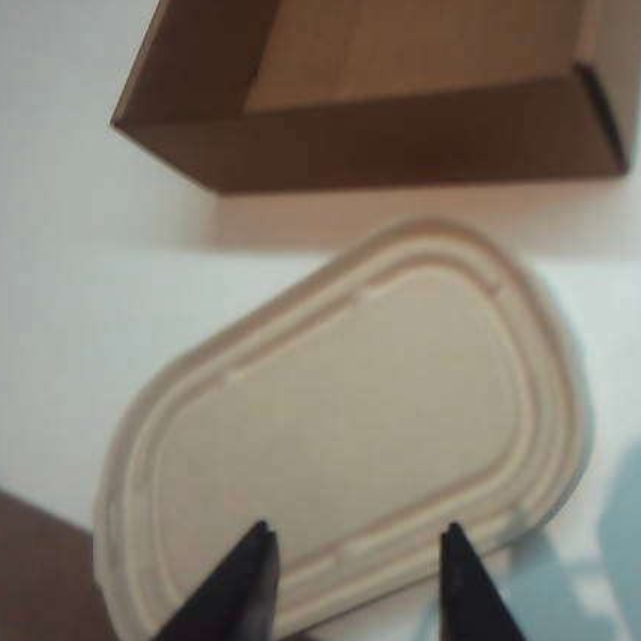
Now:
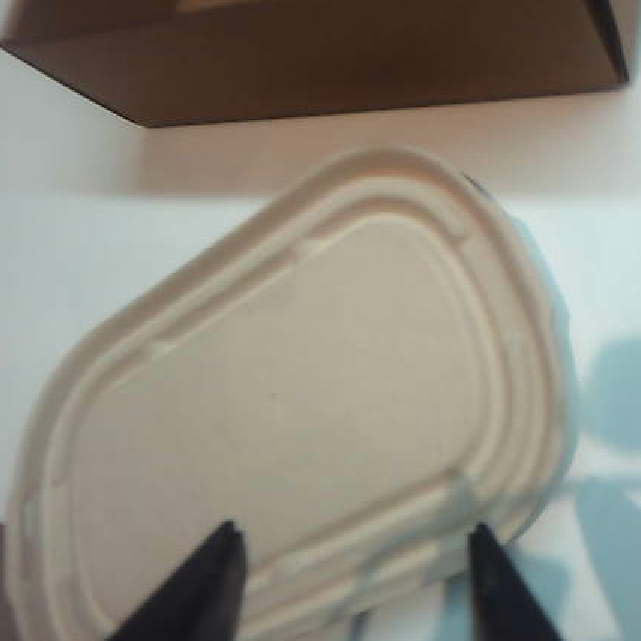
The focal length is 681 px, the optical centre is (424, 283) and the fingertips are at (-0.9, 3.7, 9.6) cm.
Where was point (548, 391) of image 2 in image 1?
[569, 409]
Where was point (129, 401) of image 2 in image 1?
[205, 419]
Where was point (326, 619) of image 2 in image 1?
[382, 591]
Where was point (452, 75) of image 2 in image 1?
[486, 161]
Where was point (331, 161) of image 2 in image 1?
[387, 225]
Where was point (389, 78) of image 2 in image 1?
[435, 161]
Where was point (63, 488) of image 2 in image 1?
[144, 493]
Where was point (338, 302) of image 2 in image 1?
[391, 338]
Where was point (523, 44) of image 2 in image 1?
[545, 142]
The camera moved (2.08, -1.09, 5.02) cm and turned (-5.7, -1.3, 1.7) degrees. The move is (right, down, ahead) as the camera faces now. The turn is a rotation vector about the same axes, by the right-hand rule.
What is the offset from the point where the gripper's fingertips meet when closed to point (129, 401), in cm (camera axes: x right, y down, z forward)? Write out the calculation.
Same point in image 1: (205, 419)
Lens distortion: small
Without the rotation = (205, 419) rotated by (5.7, 1.3, -1.7) degrees = (228, 355)
Disparity in x = 228 − 129 = 99 px
Pixels from centre = 228 − 424 = -196 px
Depth = (focal length × move right − pixels from centre × move ahead) / disparity = (681 × 2.08 − (-196) × 5.02) / 99 = (1416.48 − (-983.92)) / 99 = 2400.4 / 99 = 24.2 cm
Right of the camera = (x − centre x) × depth / focal length = (129 − 424) × 24.2 / 681 = -10.5 cm
Down from the camera = (y − centre y) × depth / focal length = (401 − 283) × 24.2 / 681 = 4.2 cm
From the fingertips = (right, down, depth) − fingertips = (-10.5, 4.2, 24.2) − (-0.9, 3.7, 9.6) = (-9.6, 0.5, 14.6) cm
Would closing now pinch that exact spot? no
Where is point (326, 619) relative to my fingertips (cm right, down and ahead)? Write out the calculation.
Same point in image 1: (382, 591)
Lens distortion: small
Without the rotation = (382, 591) rotated by (5.7, 1.3, -1.7) degrees = (407, 513)
Disparity in y = 513 − 619 = -106 px
Pixels from centre = 513 − 283 = 230 px
Depth = (focal length × move down − pixels from centre × move ahead) / disparity = (681 × (-1.09) − 230 × 5.02) / (-106) = (-742.29 − 1154.6) / (-106) = -1896.89 / (-106) = 17.9 cm
Right of the camera = (x − centre x) × depth / focal length = (326 − 424) × 17.9 / 681 = -2.6 cm
Down from the camera = (y − centre y) × depth / focal length = (619 − 283) × 17.9 / 681 = 8.8 cm
From the fingertips = (right, down, depth) − fingertips = (-2.6, 8.8, 17.9) − (-0.9, 3.7, 9.6) = (-1.7, 5.1, 8.3) cm
Would closing now pinch that exact spot? no
